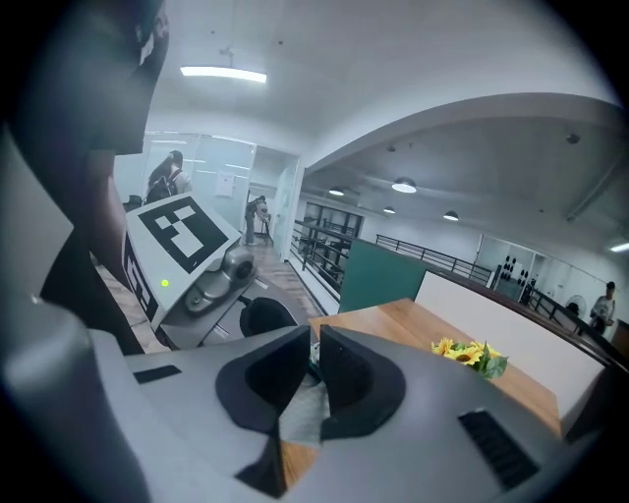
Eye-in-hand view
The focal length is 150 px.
> Give me the depth of the spot at pixel (366, 319).
[A] 0.14 m [B] 0.57 m [C] 0.28 m
[B]
> Is the spot at pixel (362, 296) or is the spot at pixel (441, 345) the farther one from the camera?
[A] the spot at pixel (441, 345) [B] the spot at pixel (362, 296)
[B]
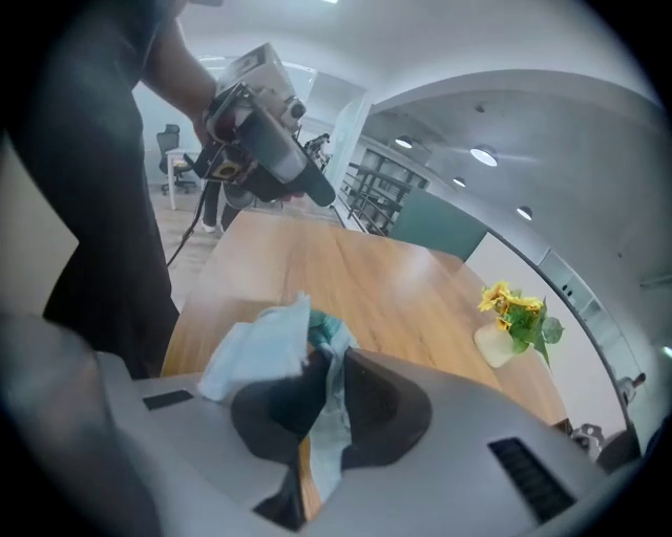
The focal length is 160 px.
> Give me the depth of the spot at pixel (275, 264).
[A] 0.15 m [B] 0.97 m [C] 0.28 m [D] 0.52 m
[C]
> Is the spot at pixel (403, 158) or is the spot at pixel (426, 280) the farther one from the camera?
[A] the spot at pixel (426, 280) [B] the spot at pixel (403, 158)
[B]
